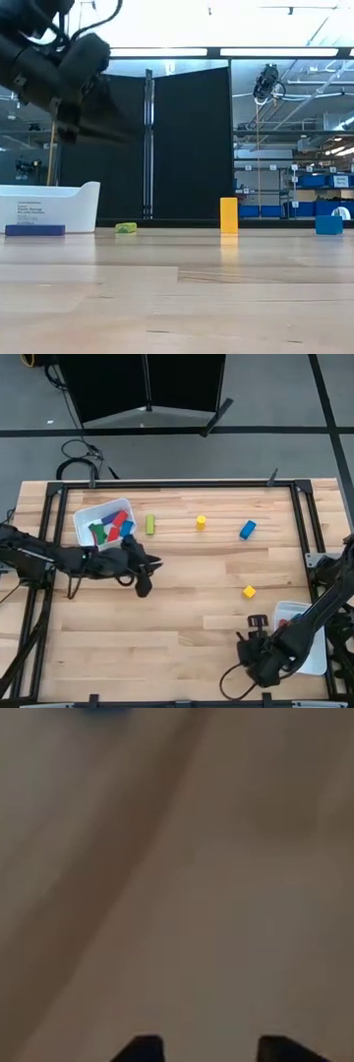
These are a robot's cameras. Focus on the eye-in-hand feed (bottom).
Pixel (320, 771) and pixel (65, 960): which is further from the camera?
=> pixel (320, 771)
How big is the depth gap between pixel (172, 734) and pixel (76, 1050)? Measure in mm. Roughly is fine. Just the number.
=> 159
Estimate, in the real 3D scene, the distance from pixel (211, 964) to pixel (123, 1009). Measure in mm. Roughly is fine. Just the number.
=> 43
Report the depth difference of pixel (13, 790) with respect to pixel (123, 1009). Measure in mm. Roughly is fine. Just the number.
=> 86
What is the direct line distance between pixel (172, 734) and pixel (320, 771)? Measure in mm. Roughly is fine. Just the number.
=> 85
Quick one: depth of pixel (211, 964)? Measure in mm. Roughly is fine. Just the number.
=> 279
